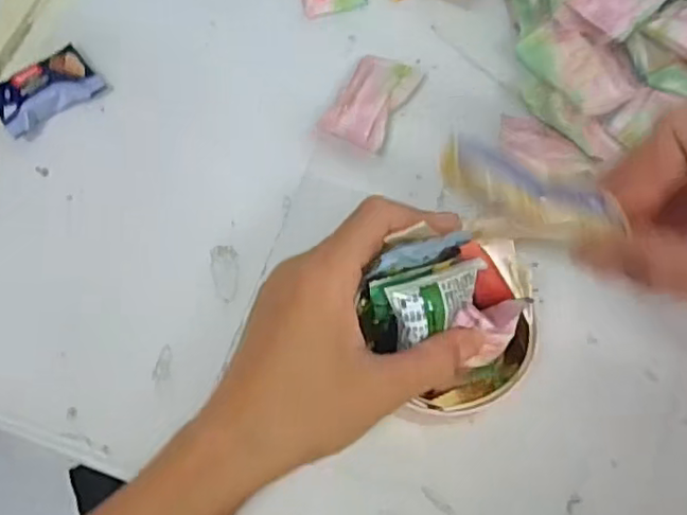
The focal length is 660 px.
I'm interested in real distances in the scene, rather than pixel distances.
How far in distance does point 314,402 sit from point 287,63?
21.2 centimetres

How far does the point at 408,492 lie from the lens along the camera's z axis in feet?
1.032

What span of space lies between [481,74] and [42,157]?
0.835ft

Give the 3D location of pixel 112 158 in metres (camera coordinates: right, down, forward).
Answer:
(-0.126, -0.054, 0.360)

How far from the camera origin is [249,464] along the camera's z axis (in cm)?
25.5

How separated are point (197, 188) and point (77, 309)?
8.6cm

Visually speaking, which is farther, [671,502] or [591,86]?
[591,86]

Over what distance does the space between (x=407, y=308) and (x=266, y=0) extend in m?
0.228

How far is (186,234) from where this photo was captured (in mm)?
347

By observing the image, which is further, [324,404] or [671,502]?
[671,502]

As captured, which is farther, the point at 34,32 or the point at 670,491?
the point at 34,32

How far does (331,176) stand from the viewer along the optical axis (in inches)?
14.23

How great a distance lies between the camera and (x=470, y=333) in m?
0.291

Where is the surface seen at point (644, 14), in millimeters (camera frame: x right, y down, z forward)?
(171, -138, 366)

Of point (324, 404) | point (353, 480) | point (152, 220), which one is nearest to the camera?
point (324, 404)

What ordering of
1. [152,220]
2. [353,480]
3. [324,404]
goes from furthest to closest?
[152,220] > [353,480] > [324,404]

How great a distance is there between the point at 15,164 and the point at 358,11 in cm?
21.5

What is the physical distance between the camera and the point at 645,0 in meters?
0.369

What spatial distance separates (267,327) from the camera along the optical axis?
26.8cm

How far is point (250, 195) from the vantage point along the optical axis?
355 mm

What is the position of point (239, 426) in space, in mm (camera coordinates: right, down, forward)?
(-40, 64, 259)

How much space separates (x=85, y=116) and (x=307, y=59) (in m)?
0.130

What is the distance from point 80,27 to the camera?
0.385 meters
